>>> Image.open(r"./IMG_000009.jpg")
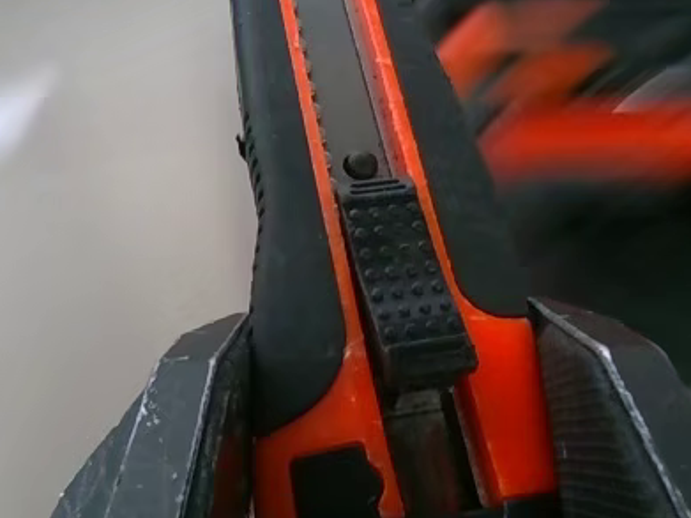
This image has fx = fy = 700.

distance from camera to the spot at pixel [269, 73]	122 millimetres
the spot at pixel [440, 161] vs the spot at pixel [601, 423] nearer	The spot at pixel [601, 423]
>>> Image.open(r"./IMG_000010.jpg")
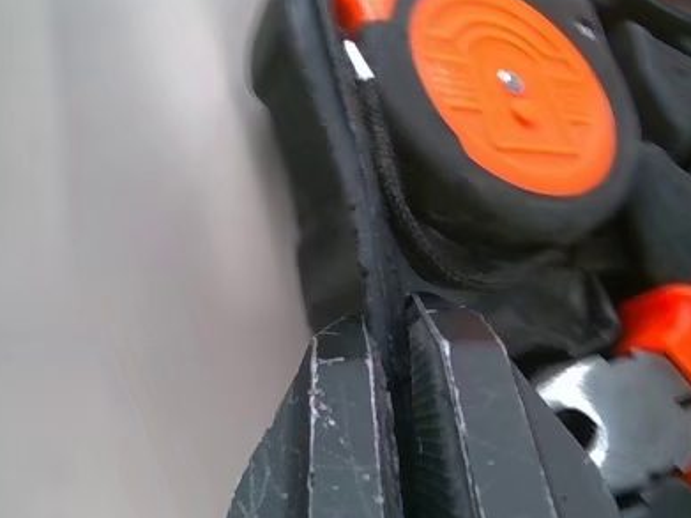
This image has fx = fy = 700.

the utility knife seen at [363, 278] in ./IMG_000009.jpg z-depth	95 millimetres
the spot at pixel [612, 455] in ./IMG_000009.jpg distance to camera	70 millimetres
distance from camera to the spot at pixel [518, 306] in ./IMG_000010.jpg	110 millimetres
